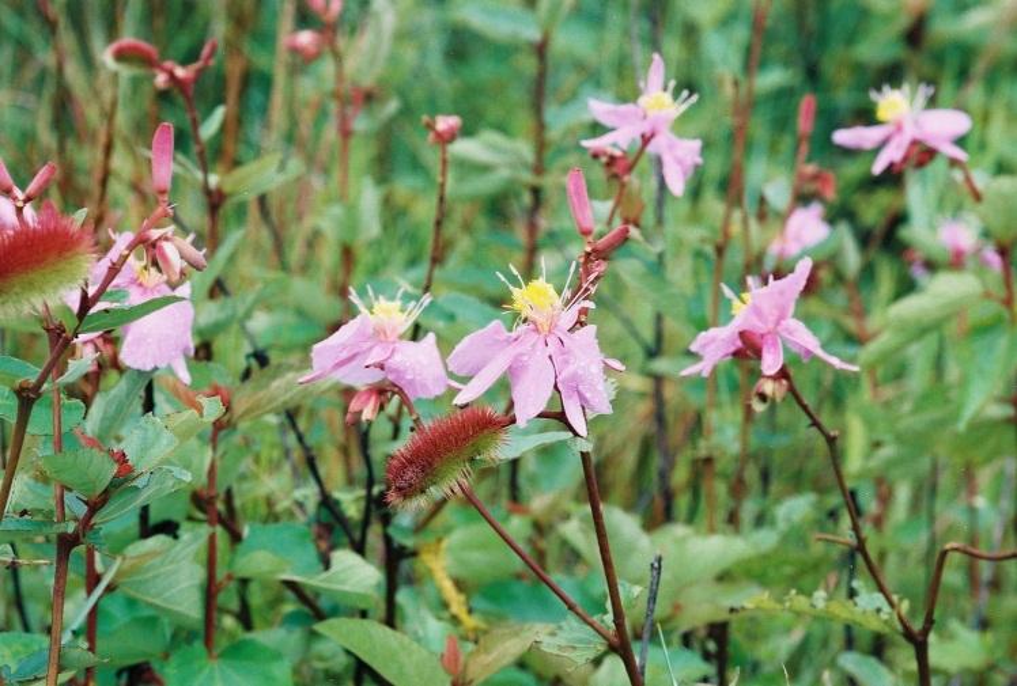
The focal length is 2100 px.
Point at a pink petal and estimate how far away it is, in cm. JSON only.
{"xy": [532, 381], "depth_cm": 74.3}
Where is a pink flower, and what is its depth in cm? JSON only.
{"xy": [763, 328], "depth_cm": 80.3}
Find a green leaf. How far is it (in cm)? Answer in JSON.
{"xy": [125, 314], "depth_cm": 71.7}
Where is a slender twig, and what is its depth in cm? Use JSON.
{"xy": [539, 568], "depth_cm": 79.6}
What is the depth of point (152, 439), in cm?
75.4
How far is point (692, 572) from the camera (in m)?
1.022
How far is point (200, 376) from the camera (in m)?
0.926
